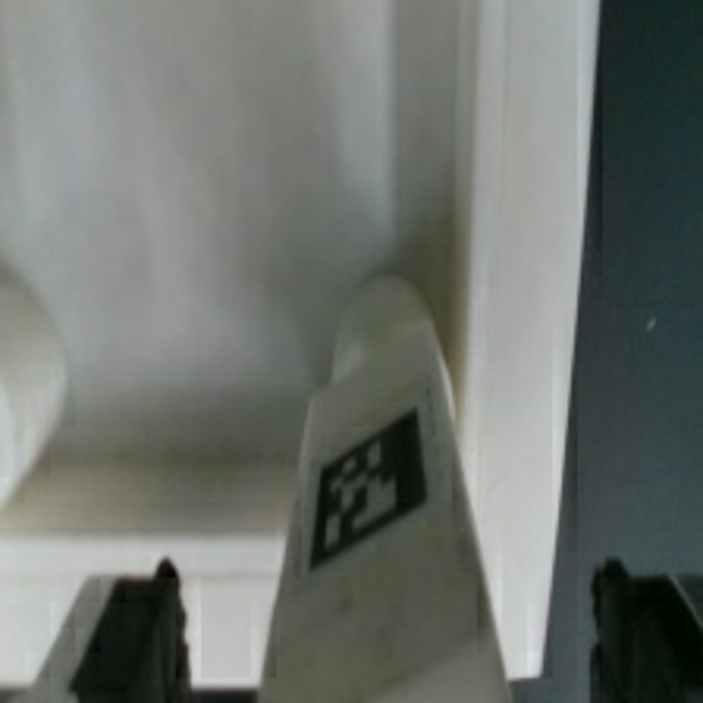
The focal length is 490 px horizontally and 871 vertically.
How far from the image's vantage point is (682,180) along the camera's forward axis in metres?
0.148

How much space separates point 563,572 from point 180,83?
5.93 inches

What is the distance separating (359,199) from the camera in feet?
0.474

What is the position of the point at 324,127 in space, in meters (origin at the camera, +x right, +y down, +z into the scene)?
(-0.009, -0.035, 0.141)

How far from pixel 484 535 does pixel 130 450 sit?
109mm

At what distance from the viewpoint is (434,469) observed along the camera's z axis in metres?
0.090

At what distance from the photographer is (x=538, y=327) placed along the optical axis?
0.124m

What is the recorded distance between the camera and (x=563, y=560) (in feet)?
0.559

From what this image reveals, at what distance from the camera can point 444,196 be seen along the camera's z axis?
0.475 ft

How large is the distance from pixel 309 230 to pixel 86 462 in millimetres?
82

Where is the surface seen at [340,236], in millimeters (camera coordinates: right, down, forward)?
(-5, -18, 147)

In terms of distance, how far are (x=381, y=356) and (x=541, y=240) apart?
0.042 m

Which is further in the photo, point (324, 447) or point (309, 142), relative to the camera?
point (309, 142)

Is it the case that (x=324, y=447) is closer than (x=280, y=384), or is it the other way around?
(x=324, y=447)

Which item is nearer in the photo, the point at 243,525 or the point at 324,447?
the point at 324,447

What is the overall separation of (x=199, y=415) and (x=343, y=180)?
61mm

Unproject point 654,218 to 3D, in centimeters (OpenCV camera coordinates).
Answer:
(9.0, -2.2, 15.0)

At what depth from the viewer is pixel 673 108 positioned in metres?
0.144

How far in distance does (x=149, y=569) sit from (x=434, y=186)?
100mm

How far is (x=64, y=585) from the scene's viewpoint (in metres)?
0.136

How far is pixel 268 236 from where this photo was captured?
5.75 inches
